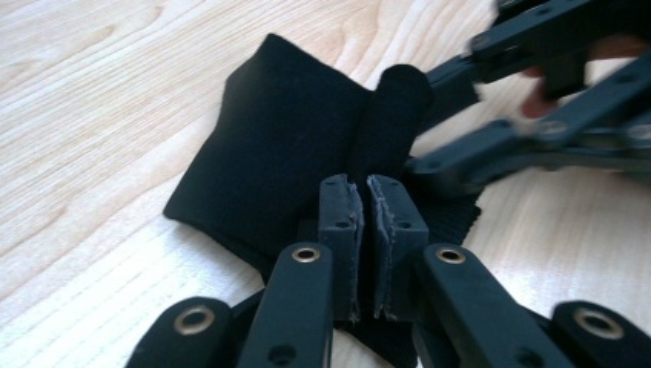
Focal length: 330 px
Q1. Quick one: depth of the point at (493, 71)?
A1. 0.139 m.

Q2. Find the depth of the point at (177, 261).
A2. 0.122 m.

Q3. How much farther off is the point at (447, 207) than the point at (352, 189)?
A3. 0.020 m.

